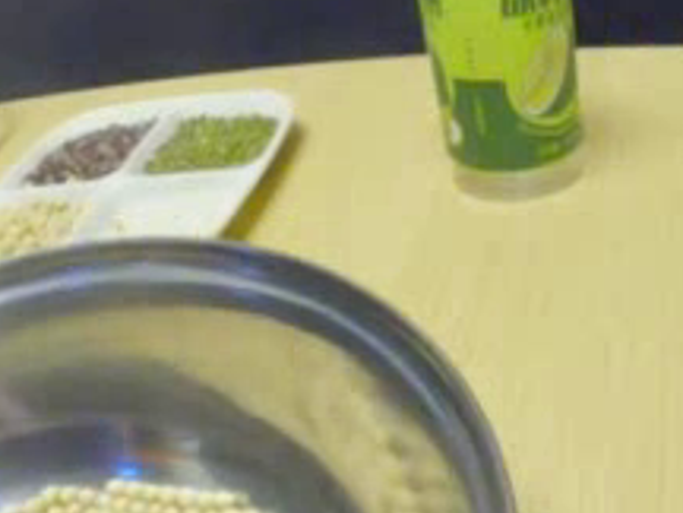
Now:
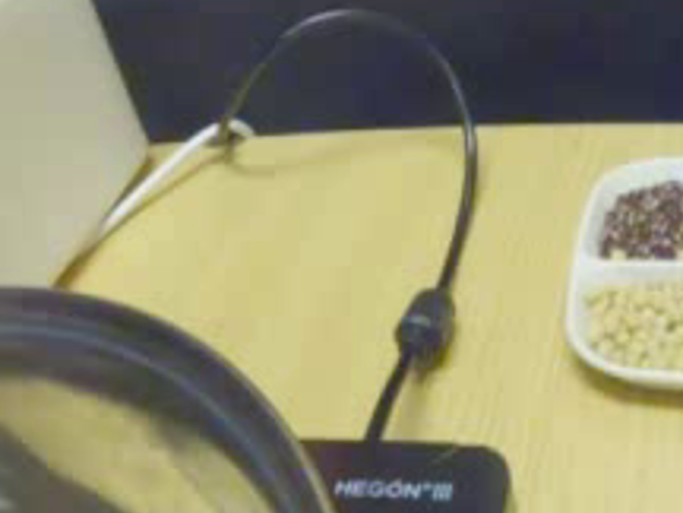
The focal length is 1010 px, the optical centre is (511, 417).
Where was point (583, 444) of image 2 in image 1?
out of view
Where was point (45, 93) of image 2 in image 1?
out of view
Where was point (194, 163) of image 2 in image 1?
out of view
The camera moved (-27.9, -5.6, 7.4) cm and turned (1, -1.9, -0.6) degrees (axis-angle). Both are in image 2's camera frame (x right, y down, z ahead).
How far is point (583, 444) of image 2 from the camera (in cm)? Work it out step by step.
In image 1: out of view, so can't triangulate
Estimated depth ≈ 35.4 cm
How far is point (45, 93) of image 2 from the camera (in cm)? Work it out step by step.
In image 1: out of view, so can't triangulate
Estimated depth ≈ 42.7 cm
